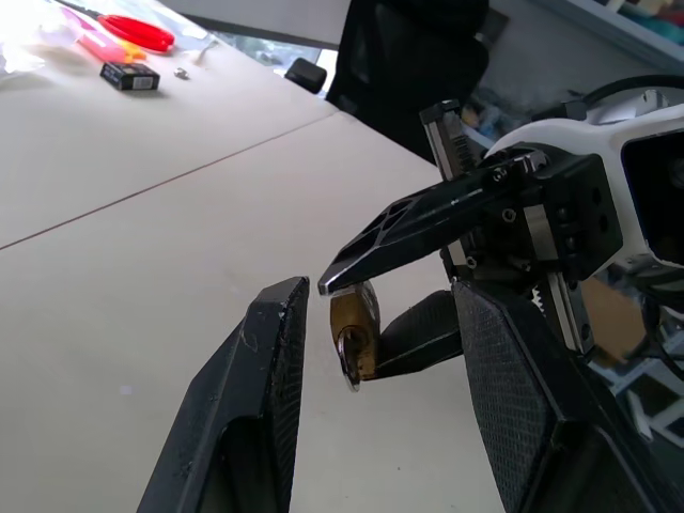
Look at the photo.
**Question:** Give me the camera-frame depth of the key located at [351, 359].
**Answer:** 4.7 inches

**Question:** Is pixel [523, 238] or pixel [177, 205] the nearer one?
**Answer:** pixel [523, 238]

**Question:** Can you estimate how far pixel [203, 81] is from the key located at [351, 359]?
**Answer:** 19.8 inches

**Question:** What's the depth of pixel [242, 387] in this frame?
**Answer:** 2.5 inches

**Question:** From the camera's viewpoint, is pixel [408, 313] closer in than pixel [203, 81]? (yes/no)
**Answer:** yes

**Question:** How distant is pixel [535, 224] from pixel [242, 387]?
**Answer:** 4.4 inches

